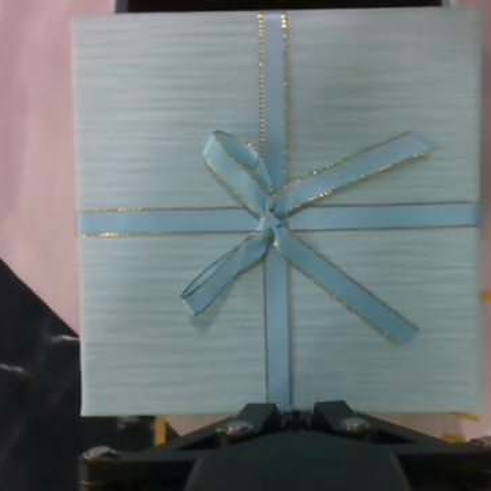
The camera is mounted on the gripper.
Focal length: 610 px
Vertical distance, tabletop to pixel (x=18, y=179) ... 0.000 m
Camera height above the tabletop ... 0.299 m
